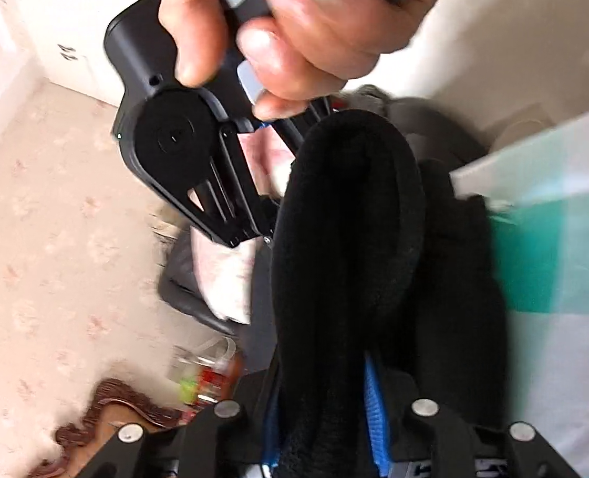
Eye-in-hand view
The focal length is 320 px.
> depth check: the surface at 554,89 vs the surface at 276,108, which is farther
surface at 554,89
> Give me the depth of the surface at 85,433. Report lengths in metres.
1.134
> Estimate how far the surface at 85,433 lies from the surface at 276,108 in the physical scene. Report lengths in metres.
1.764
> Give the 3D distance separating the surface at 291,327 and the surface at 566,299. Report lengths in metres.
0.108
